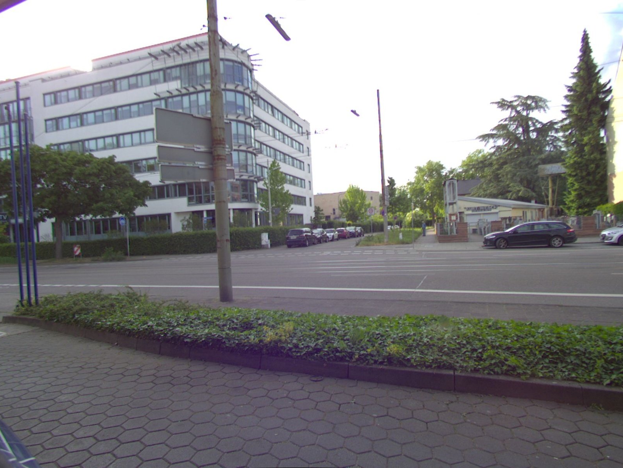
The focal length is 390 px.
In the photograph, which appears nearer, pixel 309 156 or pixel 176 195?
pixel 176 195

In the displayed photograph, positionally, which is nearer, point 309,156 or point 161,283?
point 161,283

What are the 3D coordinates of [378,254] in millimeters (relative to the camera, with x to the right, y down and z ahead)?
(4035, 1185, 23514)

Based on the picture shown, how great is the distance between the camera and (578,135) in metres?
39.8

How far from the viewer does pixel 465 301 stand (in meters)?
8.03

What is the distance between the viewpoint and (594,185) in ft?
129

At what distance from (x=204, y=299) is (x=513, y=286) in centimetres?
796

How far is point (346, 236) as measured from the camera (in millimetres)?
51788

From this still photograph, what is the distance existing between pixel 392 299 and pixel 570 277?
5452 millimetres

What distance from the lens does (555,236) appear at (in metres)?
22.6

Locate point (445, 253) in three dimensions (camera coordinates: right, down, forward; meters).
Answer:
(7.44, 1.06, 21.82)

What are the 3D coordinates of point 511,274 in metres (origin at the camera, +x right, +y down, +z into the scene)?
(6.04, 1.19, 11.89)

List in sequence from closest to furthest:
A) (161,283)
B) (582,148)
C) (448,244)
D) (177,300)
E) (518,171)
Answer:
1. (177,300)
2. (161,283)
3. (448,244)
4. (582,148)
5. (518,171)

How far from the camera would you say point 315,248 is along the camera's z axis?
3339 cm

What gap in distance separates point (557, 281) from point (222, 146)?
364 inches

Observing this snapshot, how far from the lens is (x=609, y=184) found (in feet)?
125

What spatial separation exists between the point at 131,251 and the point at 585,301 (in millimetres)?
33921

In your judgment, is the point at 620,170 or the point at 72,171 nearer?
the point at 72,171

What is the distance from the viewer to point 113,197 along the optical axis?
30.4 meters

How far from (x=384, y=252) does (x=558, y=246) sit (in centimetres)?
973

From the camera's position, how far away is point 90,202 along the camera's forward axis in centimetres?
3021

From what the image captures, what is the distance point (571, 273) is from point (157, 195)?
142 feet

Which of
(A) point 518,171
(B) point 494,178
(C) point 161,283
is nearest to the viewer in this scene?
(C) point 161,283
